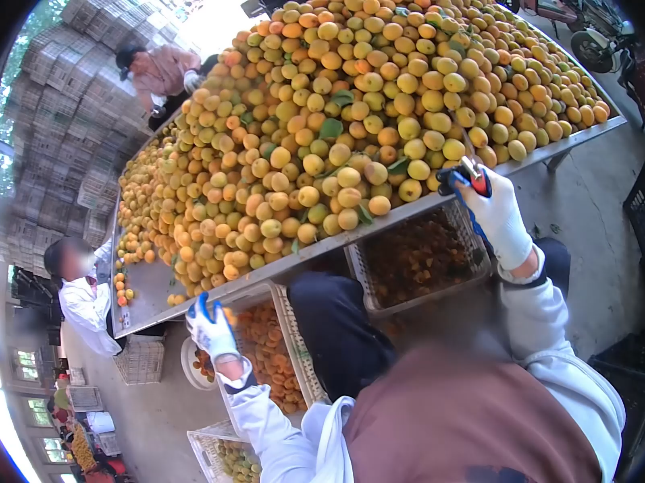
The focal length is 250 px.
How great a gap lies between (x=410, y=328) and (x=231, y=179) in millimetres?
772

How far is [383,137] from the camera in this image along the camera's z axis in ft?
1.503

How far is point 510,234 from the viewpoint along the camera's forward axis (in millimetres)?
234

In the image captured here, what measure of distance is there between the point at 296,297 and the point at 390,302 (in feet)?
1.415

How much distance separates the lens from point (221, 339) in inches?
16.55

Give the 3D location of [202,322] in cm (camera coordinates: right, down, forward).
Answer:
(-23.8, 15.9, 43.2)

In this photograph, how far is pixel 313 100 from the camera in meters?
0.485

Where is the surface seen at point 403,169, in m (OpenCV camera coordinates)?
(0.156, -0.140, 0.448)

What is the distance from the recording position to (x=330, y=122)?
48.7 centimetres

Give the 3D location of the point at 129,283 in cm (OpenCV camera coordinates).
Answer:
(-92.9, 19.5, 90.7)

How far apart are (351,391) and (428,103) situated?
1.928ft

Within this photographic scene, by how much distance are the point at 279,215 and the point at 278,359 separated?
573 millimetres

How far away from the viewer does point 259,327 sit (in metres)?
0.900

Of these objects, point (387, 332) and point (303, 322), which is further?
point (387, 332)

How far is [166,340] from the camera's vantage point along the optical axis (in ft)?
4.049

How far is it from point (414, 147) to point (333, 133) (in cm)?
17.6

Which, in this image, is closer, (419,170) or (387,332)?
(419,170)

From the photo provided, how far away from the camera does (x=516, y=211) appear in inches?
9.14

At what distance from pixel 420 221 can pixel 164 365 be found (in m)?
1.702

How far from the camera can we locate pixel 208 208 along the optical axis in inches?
24.13
